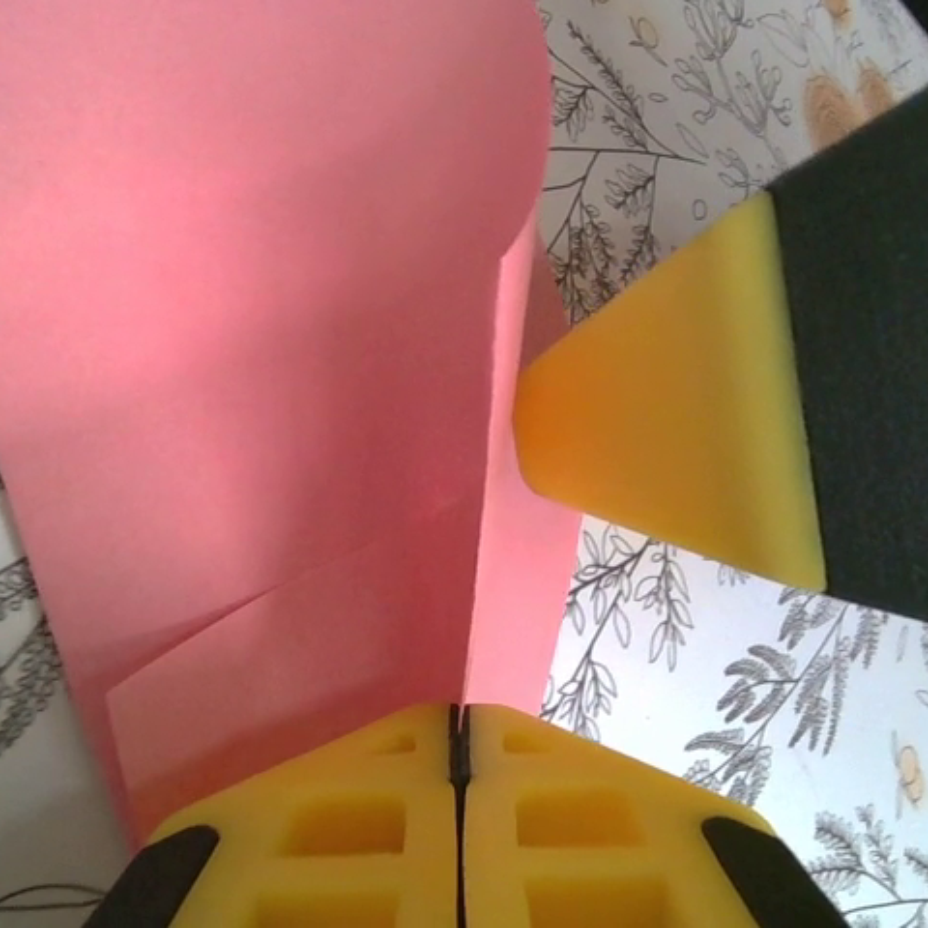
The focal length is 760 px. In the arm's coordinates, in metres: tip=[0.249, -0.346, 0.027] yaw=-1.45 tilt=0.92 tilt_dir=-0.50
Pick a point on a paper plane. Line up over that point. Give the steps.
Paper plane: at (265, 350)
Where the gripper would land: (406, 733)
Gap right in the picture ≈ -0.024 m
Gap up in the picture ≈ 0.049 m
Picture right, in the arm's axes = (cos(yaw), sin(yaw)) = (cos(-1.45), sin(-1.45)) = (0.121, -0.993)
Picture up, in the arm's axes = (-sin(yaw), cos(yaw)) = (0.993, 0.121)
Move = gap right × picture right + gap up × picture up = -0.024 × (0.121, -0.993) + 0.049 × (0.993, 0.121) = (0.046, 0.030) m
Goal = tip + move = (0.249, -0.346) + (0.046, 0.030) = (0.295, -0.316) m
Length of the move = √(0.046² + 0.030²) = 0.055 m
Lined up before moving (within 0.02 m)? 0.055 ≥ 0.02, so no
